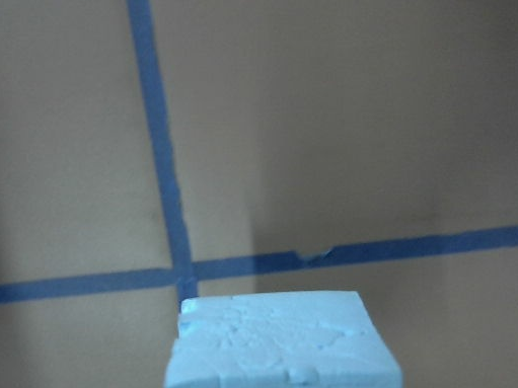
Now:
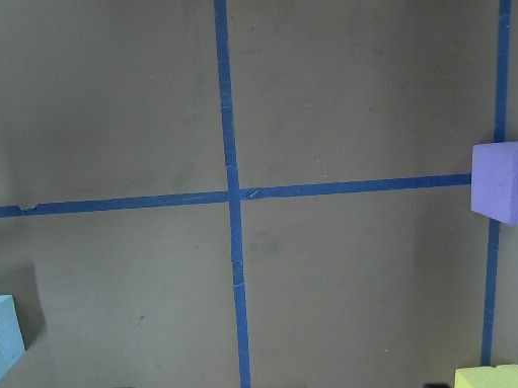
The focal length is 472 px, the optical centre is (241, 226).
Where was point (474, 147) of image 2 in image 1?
out of view
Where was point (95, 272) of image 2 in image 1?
[435, 368]
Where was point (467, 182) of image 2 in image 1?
out of view
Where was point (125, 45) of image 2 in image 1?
out of view
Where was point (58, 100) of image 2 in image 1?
[387, 40]
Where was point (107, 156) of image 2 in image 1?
[479, 146]
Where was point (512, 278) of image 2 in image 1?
out of view
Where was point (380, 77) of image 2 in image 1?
out of view
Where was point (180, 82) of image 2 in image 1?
out of view
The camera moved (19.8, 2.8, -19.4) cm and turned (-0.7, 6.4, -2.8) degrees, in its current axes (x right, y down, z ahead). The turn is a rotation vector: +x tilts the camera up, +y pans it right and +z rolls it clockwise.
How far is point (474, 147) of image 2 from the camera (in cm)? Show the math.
In image 1: out of view, so can't triangulate
Depth: about 41.5 cm
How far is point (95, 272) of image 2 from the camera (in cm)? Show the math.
In image 1: (435, 368)
Lens distortion: small
Corrected for the turn = (435, 368) rotated by (0.7, -6.4, 2.8) degrees = (369, 364)
Parallax in x = 369 - 95 = 274 px
Pixels from centre = 369 - 241 = 128 px
Depth = (focal length * move right - pixels from centre * move ahead) / parallax = (472 * 19.8 - 128 * (-19.4)) / 274 = (9345.6 - (-2483.2)) / 274 = 11828.8 / 274 = 43.2 cm
